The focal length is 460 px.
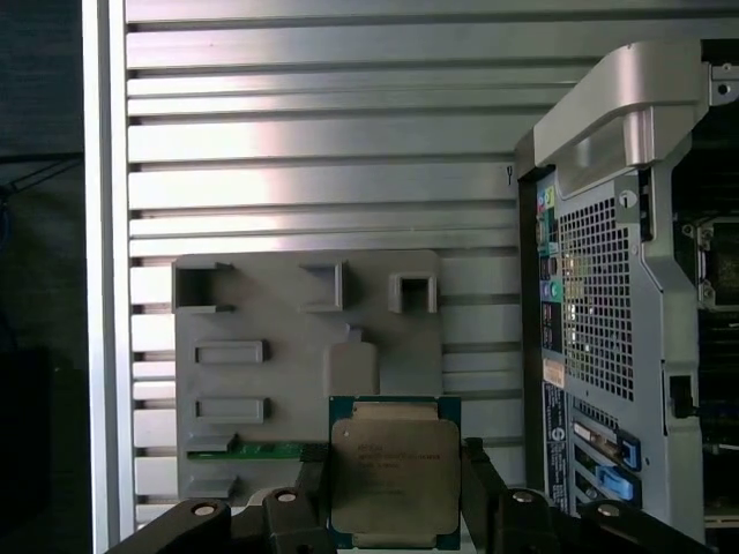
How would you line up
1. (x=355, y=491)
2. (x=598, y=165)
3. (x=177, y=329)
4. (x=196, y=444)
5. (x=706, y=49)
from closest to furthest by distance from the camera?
(x=355, y=491), (x=706, y=49), (x=598, y=165), (x=196, y=444), (x=177, y=329)

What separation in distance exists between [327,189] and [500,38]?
7.68 inches

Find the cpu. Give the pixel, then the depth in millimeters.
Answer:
(393, 476), 150 millimeters

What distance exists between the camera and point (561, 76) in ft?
1.261

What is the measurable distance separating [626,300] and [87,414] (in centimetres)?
136.2

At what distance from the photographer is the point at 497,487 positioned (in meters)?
0.122

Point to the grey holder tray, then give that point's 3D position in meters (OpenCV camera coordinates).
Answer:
[290, 347], at (-0.063, 0.054, 0.375)

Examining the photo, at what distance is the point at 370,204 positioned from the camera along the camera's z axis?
38.4cm

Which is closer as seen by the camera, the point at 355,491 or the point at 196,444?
the point at 355,491

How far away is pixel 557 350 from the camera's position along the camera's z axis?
1.098 feet

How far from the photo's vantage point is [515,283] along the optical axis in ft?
1.254

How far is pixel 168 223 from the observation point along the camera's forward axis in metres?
0.384

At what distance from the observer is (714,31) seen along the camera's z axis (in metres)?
0.386

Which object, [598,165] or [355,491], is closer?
[355,491]

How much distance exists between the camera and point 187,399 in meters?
0.374

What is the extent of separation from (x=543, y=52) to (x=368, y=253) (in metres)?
0.226

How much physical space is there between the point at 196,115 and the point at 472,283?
0.272m

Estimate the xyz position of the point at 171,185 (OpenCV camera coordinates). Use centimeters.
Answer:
(-16.5, -8.1, 38.5)

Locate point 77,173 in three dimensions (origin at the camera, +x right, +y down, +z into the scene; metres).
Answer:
(-0.792, -0.296, 1.241)
